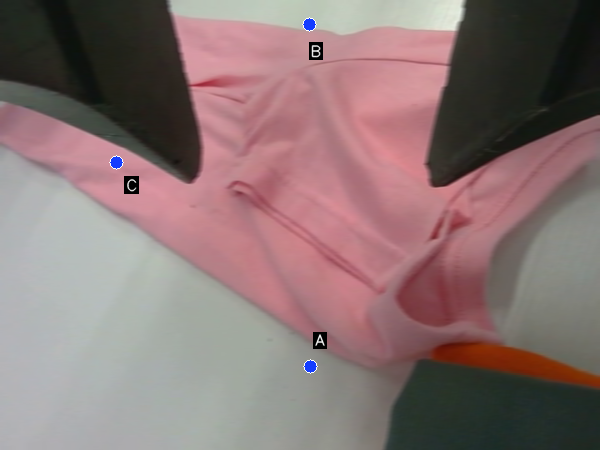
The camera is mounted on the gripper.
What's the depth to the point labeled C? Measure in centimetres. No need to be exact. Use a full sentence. From the lens, the point labeled C is about 37 centimetres away.
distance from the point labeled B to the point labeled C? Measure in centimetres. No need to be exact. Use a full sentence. The actual distance between the point labeled B and the point labeled C is close to 21 centimetres.
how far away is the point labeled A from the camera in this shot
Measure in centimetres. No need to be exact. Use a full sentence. The point labeled A is at a depth of 22 centimetres.
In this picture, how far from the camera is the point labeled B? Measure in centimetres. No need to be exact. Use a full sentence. In this image, the depth of the point labeled B is roughly 35 centimetres.
